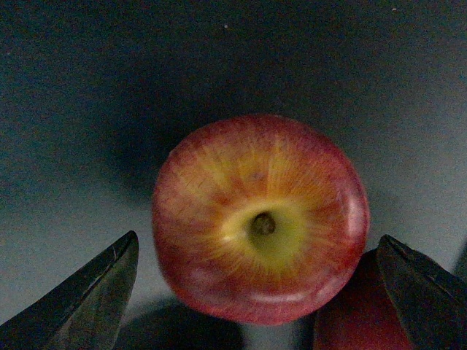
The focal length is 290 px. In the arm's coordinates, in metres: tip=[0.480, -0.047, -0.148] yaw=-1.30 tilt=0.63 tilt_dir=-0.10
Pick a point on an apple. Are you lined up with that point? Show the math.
Apple: pixel (259, 219)
Where the gripper would land if lowered straight down: (256, 243)
Error right in the picture ~ -0.002 m
Error up in the picture ~ 0.010 m
Picture right, in the arm's axes = (cos(yaw), sin(yaw)) = (cos(-1.30), sin(-1.30)) = (0.267, -0.964)
Picture up, in the arm's axes = (-sin(yaw), cos(yaw)) = (0.964, 0.267)
Move = error right * picture right + error up * picture up = -0.002 * (0.267, -0.964) + 0.010 * (0.964, 0.267) = (0.009, 0.005) m
Target = tip + move = (0.480, -0.047) + (0.009, 0.005) = (0.489, -0.042) m
Distance to move = sqrt(0.009**2 + 0.005**2) = 0.010 m
Lined up (within 0.02 m)? 0.010 < 0.02, so yes
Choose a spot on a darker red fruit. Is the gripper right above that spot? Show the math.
Darker red fruit: pixel (350, 321)
Where the gripper would land if lowered straight down: (256, 243)
Error right in the picture ~ 0.048 m
Error up in the picture ~ -0.036 m
Picture right, in the arm's axes = (cos(yaw), sin(yaw)) = (cos(-1.30), sin(-1.30)) = (0.267, -0.964)
Picture up, in the arm's axes = (-sin(yaw), cos(yaw)) = (0.964, 0.267)
Move = error right * picture right + error up * picture up = 0.048 * (0.267, -0.964) + (-0.036) * (0.964, 0.267) = (-0.022, -0.056) m
Target = tip + move = (0.480, -0.047) + (-0.022, -0.056) = (0.458, -0.103) m
Distance to move = sqrt((-0.022)**2 + (-0.056)**2) = 0.060 m
Lined up (within 0.02 m)? 0.060 >= 0.02, so no
